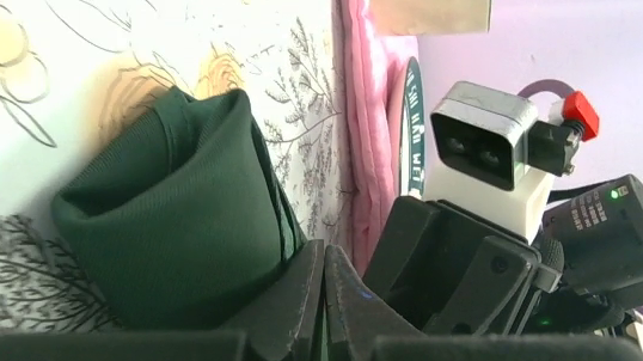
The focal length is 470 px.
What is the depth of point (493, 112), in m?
0.199
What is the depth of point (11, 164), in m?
0.080
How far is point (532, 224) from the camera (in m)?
0.218
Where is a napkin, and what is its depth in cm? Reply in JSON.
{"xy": [171, 215], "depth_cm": 8.9}
